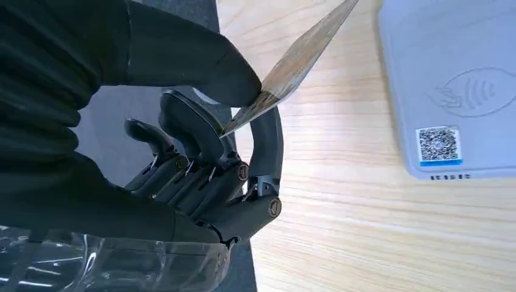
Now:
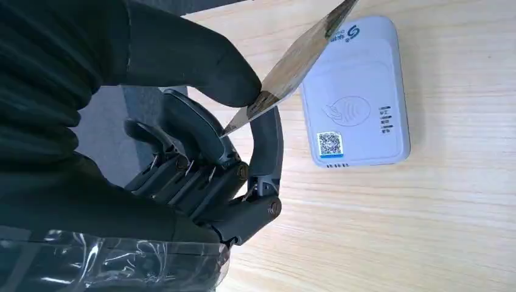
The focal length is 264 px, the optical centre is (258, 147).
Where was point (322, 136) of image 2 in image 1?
[424, 134]
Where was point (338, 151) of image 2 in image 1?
[451, 156]
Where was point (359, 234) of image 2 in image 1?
[476, 277]
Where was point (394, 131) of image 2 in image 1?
out of view
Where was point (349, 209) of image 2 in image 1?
[460, 240]
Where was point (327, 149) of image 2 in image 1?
[432, 152]
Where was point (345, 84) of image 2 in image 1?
[468, 51]
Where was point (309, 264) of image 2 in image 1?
out of view
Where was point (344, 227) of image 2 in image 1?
[449, 265]
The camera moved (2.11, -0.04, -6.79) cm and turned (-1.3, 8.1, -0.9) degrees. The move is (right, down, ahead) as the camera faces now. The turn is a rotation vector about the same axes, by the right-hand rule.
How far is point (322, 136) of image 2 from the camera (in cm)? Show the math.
Match in image 1: (424, 134)
Lens distortion: small
Without the rotation = (424, 134) rotated by (1.3, -8.1, 0.9) degrees = (376, 131)
Disparity in x = 376 - 322 = 54 px
Pixels from centre = 376 - 258 = 118 px
Depth = (focal length * move right - pixels from centre * move ahead) / disparity = (264 * 2.11 - 118 * (-6.79)) / 54 = (557.04 - (-801.22)) / 54 = 1358.26 / 54 = 25.2 cm
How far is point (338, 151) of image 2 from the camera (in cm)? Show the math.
Match in image 1: (451, 156)
Lens distortion: small
Without the rotation = (451, 156) rotated by (1.3, -8.1, 0.9) degrees = (399, 152)
Disparity in x = 399 - 338 = 61 px
Pixels from centre = 399 - 258 = 141 px
Depth = (focal length * move right - pixels from centre * move ahead) / disparity = (264 * 2.11 - 141 * (-6.79)) / 61 = (557.04 - (-957.39)) / 61 = 1514.43 / 61 = 24.8 cm
